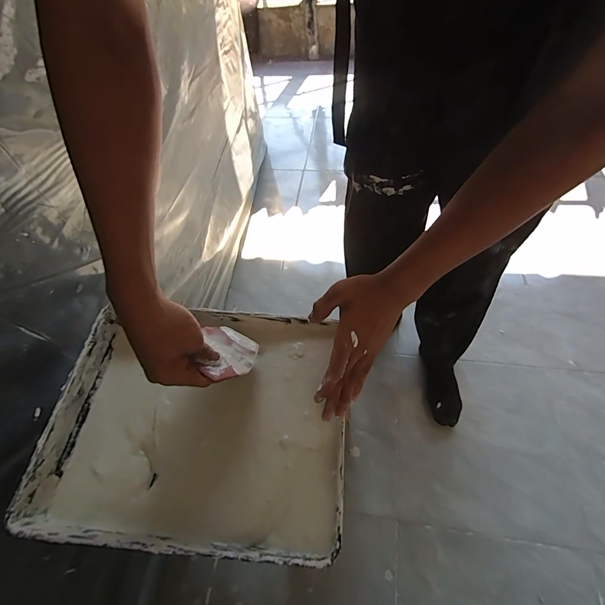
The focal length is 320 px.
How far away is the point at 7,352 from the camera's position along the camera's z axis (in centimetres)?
39.6

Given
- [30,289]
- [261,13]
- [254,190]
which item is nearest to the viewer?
[30,289]

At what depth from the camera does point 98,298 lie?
525 mm

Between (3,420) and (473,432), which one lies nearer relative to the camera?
(3,420)

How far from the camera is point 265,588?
718 mm

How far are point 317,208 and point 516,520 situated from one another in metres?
1.063

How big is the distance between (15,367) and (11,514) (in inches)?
6.13

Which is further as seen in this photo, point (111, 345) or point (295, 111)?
point (295, 111)

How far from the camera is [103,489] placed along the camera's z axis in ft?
1.358

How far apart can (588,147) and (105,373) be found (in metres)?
0.603

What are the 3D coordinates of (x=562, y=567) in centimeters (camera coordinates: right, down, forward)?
(53.1, 53.6, 66.0)

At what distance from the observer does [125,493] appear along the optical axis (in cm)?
41.3

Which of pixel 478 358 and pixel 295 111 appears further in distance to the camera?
pixel 295 111

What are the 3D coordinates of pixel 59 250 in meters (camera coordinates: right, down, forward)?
(-0.331, -0.073, 0.455)

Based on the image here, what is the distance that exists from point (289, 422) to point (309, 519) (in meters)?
0.103

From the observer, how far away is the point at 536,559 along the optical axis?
2.223 ft

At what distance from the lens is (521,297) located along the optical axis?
3.089 ft

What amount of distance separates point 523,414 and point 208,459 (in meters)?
0.788

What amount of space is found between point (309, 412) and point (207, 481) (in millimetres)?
143

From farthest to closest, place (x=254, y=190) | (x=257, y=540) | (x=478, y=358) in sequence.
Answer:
(x=254, y=190) > (x=478, y=358) > (x=257, y=540)

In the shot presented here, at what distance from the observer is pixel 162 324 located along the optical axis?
0.329m

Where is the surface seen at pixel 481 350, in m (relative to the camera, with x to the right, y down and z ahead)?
(0.502, 0.133, 0.893)

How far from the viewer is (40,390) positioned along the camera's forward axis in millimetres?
433
